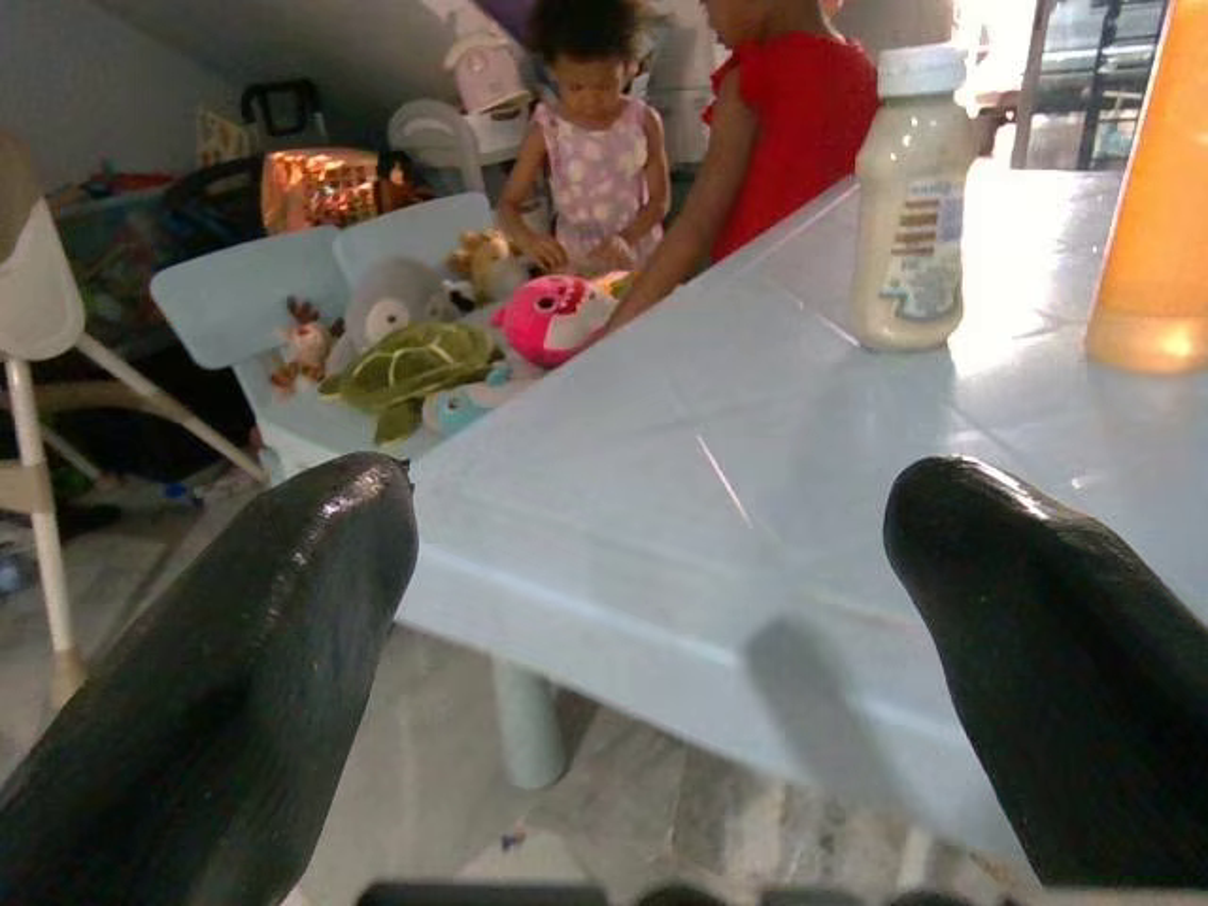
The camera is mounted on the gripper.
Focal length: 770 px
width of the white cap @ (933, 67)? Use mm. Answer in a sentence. That'd be about 21 millimeters.
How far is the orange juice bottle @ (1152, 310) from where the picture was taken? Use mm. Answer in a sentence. It's 330 millimeters away.
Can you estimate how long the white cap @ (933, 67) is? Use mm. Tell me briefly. 36 millimeters end to end.
